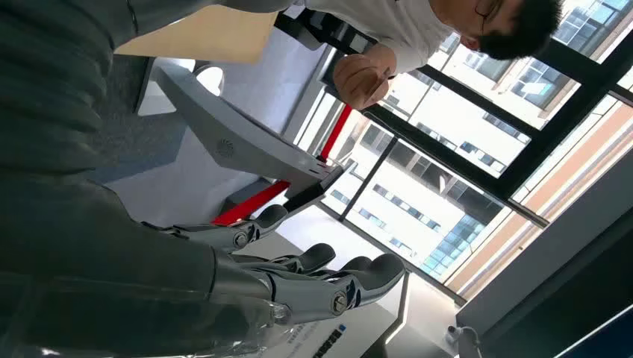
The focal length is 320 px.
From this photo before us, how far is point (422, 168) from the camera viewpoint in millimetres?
3890

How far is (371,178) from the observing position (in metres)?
4.125

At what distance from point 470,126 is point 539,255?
1.445 m

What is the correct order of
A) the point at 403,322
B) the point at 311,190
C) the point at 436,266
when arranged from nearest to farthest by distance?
the point at 311,190 → the point at 403,322 → the point at 436,266

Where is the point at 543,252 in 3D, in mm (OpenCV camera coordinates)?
(2165, 658, 3025)

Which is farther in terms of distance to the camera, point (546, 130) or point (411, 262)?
point (411, 262)

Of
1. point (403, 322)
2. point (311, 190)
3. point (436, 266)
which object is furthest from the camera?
point (436, 266)

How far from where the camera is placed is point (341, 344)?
3.434 m

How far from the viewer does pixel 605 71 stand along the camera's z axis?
285.0 cm

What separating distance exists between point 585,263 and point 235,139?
3203 mm

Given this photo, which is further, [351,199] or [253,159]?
[351,199]

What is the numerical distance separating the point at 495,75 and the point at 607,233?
5.779ft

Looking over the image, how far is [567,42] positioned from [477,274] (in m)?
2.692

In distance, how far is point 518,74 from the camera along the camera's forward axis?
3.183 meters

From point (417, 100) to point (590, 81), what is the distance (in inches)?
60.13

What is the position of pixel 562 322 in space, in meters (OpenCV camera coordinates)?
(2.344, 1.327, 3.025)

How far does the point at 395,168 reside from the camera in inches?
157.41

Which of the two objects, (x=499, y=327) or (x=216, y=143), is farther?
(x=499, y=327)

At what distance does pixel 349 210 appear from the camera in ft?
14.152

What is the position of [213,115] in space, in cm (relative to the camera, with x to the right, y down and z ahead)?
(-47.8, -31.6, 150.4)

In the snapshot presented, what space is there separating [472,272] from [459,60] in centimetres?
255.4

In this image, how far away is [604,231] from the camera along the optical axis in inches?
109.61

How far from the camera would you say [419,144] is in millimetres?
3553
